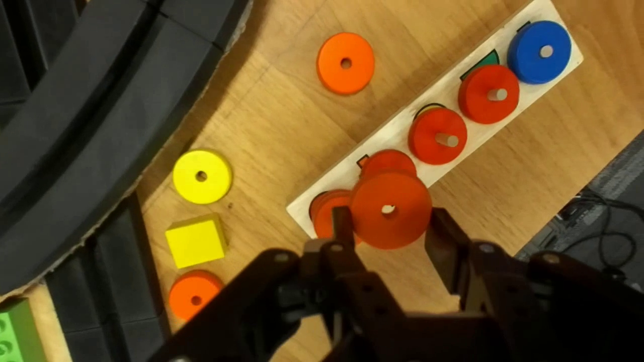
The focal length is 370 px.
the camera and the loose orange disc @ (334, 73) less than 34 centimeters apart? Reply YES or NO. YES
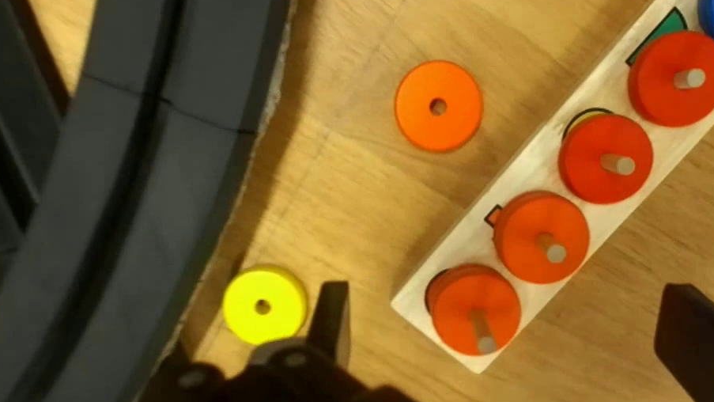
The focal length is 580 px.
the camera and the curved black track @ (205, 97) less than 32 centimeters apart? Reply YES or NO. YES
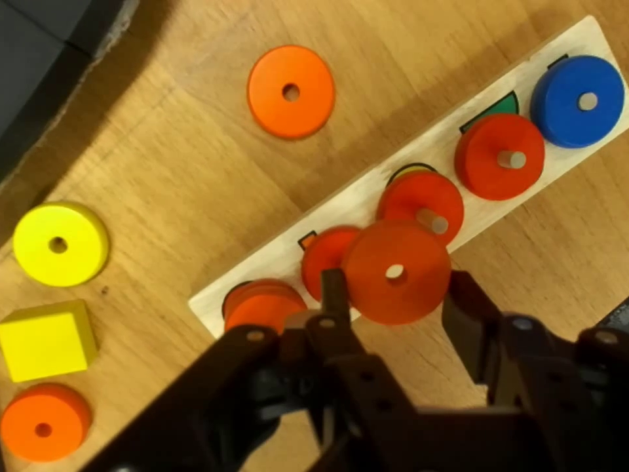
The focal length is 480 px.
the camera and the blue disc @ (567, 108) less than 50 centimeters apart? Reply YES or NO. YES
